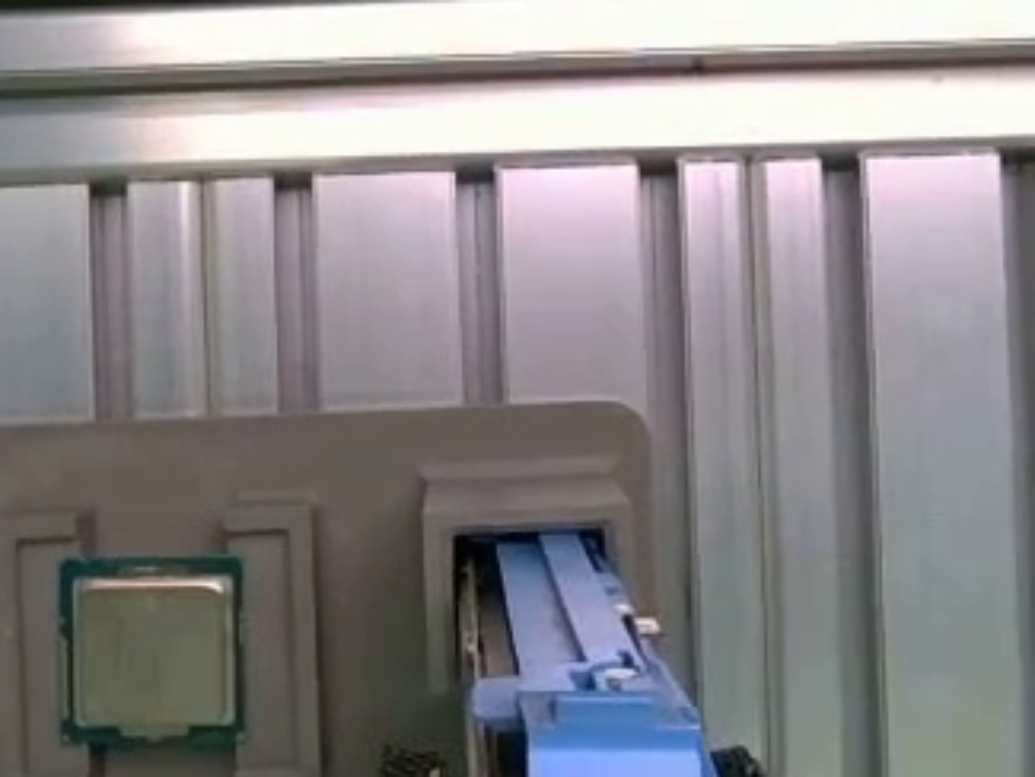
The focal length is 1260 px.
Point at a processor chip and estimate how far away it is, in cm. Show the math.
Pixel: (151, 622)
Opposite edges: (151, 558), (151, 743)
Size in pixels = 743 - 558 = 185 px
Physical size: about 3.7 cm
Depth = focal length * physical size / size in pixels = 1260 * 3.7 / 185 = 25.2 cm
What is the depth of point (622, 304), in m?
0.27
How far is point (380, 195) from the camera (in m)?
0.27
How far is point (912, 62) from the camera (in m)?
0.28
